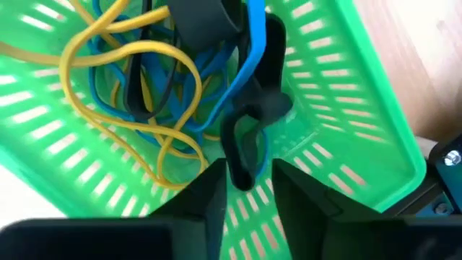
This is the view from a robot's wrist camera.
In camera coordinates, the green basket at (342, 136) has a depth of one hundred twenty-one millimetres.
Measured left/right from the fingertips, the green basket sits forty-eight millimetres to the right.
